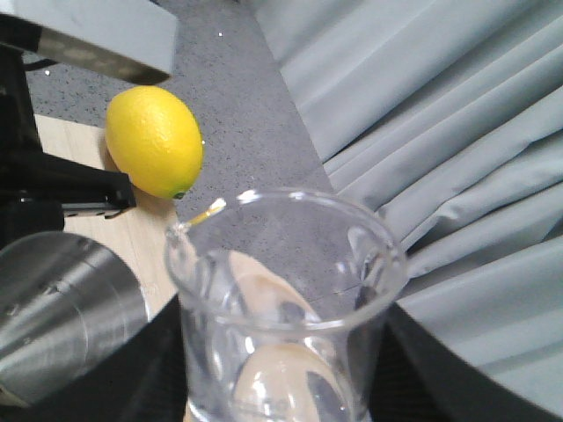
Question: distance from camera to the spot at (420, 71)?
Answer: Estimated at 59.6 centimetres.

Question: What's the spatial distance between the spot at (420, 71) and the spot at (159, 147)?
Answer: 43.1 centimetres or so.

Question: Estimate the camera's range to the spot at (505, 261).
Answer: 51.5 centimetres or so.

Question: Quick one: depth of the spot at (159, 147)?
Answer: The depth is 29.3 centimetres.

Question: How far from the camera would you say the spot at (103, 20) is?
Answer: It's about 12.3 centimetres away.

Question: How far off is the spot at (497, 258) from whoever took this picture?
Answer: Close to 53.1 centimetres.

